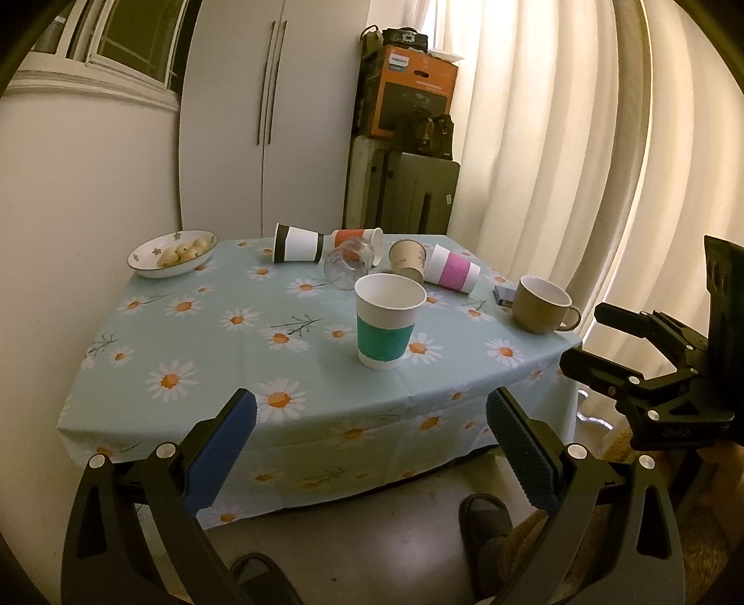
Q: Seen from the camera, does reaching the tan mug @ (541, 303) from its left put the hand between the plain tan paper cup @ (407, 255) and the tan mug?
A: Yes.
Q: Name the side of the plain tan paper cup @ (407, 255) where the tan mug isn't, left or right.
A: Left.
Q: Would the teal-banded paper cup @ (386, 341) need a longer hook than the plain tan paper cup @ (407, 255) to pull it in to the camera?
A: No.
